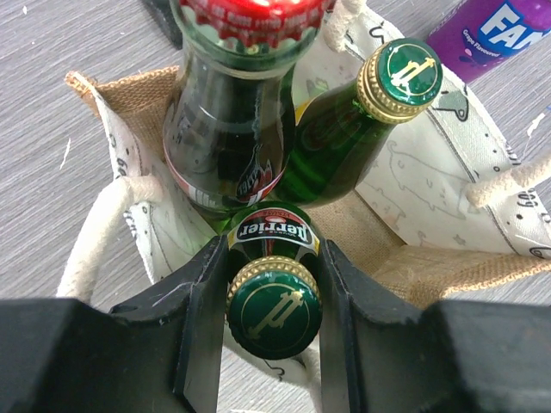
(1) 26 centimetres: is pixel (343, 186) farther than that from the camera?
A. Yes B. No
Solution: B
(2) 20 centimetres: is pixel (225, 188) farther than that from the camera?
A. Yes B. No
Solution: B
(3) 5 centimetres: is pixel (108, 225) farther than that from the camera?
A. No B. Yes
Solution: B
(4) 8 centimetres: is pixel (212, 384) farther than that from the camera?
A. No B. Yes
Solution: B
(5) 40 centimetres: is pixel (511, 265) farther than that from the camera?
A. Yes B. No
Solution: B
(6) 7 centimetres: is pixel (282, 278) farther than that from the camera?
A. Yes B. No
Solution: A
